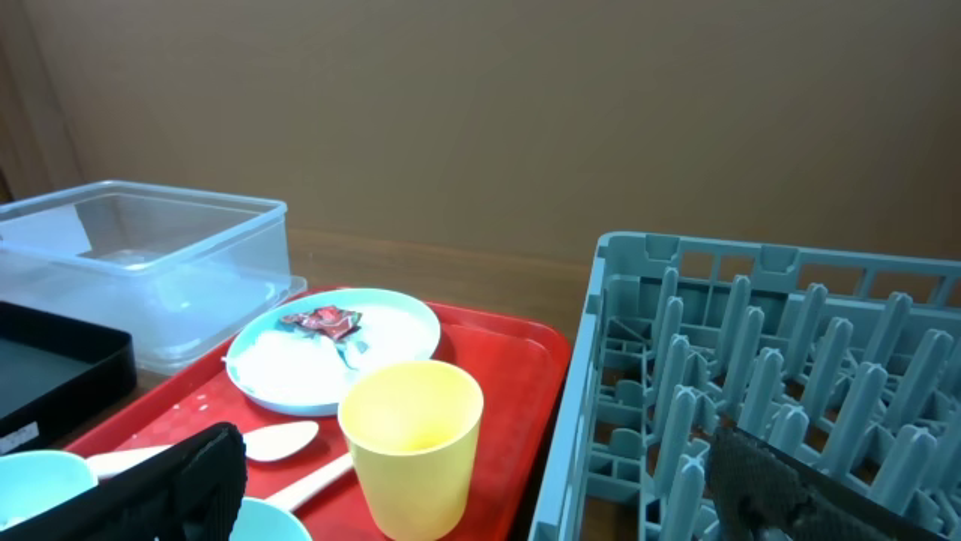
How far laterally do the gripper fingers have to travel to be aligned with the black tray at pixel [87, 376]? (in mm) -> 295 millimetres left
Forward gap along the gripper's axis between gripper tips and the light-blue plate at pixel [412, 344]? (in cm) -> 30.8 centimetres
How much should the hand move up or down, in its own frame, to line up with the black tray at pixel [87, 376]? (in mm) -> 154 millimetres down
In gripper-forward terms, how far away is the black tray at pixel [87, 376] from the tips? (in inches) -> 8.8 inches
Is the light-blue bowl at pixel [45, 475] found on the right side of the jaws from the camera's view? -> no
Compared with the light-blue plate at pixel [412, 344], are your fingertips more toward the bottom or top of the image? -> bottom
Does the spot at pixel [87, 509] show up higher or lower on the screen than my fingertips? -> lower
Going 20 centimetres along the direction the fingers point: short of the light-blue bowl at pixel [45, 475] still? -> no
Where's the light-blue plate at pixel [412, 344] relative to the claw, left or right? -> left
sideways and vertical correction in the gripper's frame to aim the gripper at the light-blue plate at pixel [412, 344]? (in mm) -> 61 millimetres left and 179 millimetres down
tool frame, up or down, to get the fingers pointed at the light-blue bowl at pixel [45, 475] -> down
